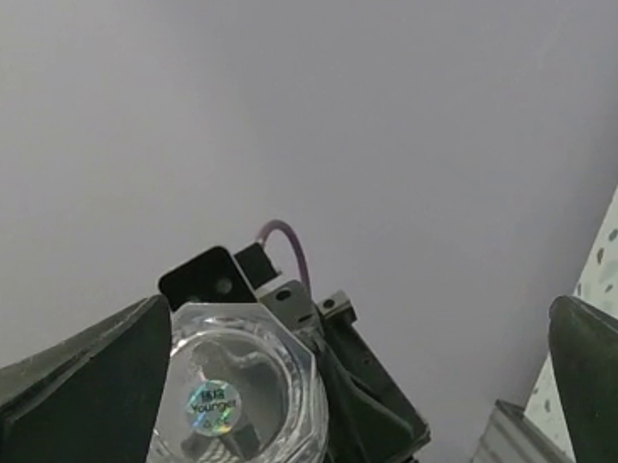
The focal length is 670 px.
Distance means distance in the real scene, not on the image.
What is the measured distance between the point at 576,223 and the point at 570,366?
65.6 centimetres

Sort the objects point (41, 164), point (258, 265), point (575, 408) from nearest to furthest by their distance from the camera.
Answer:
point (575, 408) < point (258, 265) < point (41, 164)

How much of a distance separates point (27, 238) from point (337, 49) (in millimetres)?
365

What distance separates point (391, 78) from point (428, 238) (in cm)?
17.7

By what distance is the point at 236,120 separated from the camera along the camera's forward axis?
685 mm

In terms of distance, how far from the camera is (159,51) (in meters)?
0.668

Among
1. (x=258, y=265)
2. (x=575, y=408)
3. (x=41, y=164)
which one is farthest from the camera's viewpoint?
(x=41, y=164)

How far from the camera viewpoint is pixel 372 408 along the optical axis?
252 millimetres

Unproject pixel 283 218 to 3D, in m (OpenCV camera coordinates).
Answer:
(-0.026, -0.014, 0.703)

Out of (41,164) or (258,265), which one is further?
(41,164)

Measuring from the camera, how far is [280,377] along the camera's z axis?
6.21 inches

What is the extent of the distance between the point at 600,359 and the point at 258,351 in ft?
0.257

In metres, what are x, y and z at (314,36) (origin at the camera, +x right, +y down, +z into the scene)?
(0.006, -0.200, 0.680)

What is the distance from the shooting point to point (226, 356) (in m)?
0.156

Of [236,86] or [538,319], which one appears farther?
[538,319]

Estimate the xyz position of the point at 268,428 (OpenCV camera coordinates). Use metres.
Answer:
(-0.009, 0.045, 0.154)

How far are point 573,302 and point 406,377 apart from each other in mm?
630

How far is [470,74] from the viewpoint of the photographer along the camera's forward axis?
2.299ft

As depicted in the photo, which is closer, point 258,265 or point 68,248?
point 258,265

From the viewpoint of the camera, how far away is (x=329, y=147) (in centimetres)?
69.7

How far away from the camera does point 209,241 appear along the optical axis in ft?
2.294

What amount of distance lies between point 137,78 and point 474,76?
34.8 cm

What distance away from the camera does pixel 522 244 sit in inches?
28.82
